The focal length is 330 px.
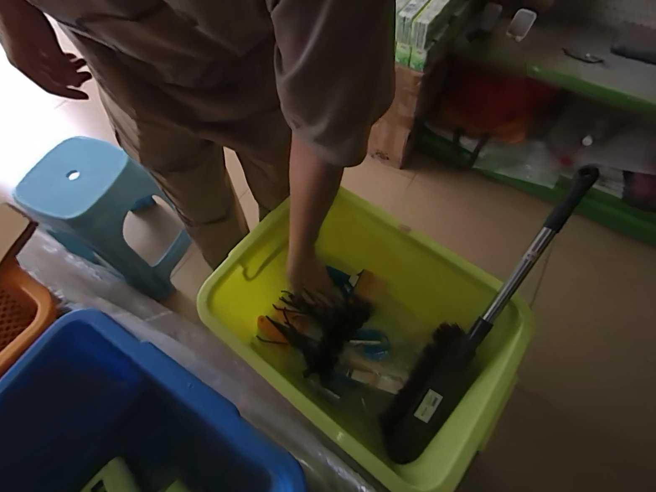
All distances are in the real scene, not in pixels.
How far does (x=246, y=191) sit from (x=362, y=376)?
86.8 cm

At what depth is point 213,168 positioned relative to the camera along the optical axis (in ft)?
2.46

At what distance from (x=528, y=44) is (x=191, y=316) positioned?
1605 millimetres

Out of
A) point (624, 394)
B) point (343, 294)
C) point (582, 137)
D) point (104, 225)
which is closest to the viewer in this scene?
point (343, 294)

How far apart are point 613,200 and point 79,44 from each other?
1.67 metres

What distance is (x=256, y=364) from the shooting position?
1.767 ft

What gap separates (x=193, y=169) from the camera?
70.2 cm

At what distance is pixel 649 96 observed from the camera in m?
0.94

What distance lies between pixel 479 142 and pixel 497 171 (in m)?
0.14

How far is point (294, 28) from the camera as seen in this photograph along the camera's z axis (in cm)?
24.3

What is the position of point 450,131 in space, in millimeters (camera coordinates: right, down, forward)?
(520, -488, 1416)

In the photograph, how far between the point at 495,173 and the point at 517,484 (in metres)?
1.21

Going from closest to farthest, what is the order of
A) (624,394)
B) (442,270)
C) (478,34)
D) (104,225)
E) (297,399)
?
1. (297,399)
2. (442,270)
3. (104,225)
4. (478,34)
5. (624,394)

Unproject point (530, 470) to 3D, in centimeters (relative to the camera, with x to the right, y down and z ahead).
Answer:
(78.4, 86.8, 128.6)

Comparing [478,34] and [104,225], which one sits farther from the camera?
[478,34]

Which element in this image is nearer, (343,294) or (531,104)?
(343,294)

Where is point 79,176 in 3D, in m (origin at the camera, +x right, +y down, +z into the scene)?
(-0.721, -0.202, 0.963)

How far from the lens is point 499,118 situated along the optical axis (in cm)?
131.3

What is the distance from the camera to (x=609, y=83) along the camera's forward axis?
1.05 meters

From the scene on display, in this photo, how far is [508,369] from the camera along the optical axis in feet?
1.72

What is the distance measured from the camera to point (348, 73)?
295 mm

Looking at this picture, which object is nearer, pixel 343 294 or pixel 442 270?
pixel 442 270

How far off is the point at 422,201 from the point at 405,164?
0.623 ft
